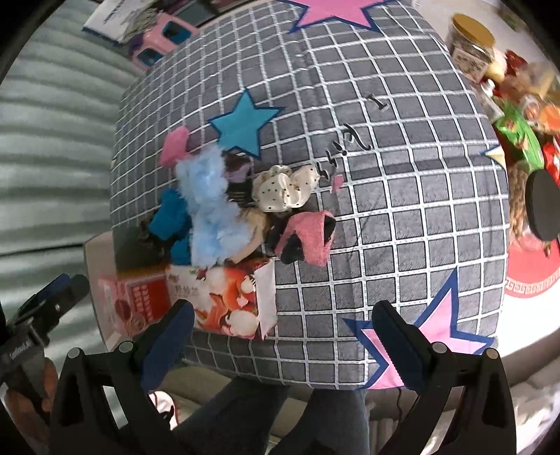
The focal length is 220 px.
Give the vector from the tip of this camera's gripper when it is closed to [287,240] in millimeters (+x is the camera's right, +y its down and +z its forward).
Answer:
(4, -35, 102)

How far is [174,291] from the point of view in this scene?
10.73 inches

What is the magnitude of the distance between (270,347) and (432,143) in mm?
354

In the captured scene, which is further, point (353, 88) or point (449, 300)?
point (353, 88)

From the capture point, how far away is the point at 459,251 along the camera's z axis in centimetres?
20.1

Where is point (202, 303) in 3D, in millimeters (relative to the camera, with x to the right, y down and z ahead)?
(-102, 82, 253)

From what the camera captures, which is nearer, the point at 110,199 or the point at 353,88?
the point at 353,88

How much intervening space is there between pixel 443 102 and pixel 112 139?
2.459ft

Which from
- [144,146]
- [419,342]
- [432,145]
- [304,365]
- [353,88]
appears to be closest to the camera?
[419,342]

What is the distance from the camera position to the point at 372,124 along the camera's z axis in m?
0.229

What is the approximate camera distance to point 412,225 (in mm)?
224

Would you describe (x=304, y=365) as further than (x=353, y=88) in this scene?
Yes

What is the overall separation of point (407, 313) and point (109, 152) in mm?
751

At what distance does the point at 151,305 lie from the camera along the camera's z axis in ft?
0.824

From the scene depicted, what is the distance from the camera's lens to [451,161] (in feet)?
0.638

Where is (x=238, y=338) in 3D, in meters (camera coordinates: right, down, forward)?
(-0.068, 0.155, 0.306)

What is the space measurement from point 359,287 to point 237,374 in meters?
0.254

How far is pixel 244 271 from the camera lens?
0.765 ft

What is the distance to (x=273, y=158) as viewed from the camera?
27.8 centimetres

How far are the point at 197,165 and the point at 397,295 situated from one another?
276 mm

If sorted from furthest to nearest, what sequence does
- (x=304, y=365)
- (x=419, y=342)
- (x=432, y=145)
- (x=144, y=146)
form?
(x=144, y=146)
(x=304, y=365)
(x=432, y=145)
(x=419, y=342)

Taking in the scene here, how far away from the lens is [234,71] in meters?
0.288

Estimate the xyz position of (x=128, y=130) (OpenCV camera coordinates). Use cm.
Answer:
(-39.9, -28.2, 40.1)

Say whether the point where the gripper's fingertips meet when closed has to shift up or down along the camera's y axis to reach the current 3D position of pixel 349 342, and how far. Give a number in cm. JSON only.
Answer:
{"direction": "down", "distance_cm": 9.9}

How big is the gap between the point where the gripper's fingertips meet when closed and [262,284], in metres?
0.121

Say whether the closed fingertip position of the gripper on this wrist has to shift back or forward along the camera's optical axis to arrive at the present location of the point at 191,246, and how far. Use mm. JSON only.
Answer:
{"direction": "forward", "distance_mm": 94}

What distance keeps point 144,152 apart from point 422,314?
58.0 cm
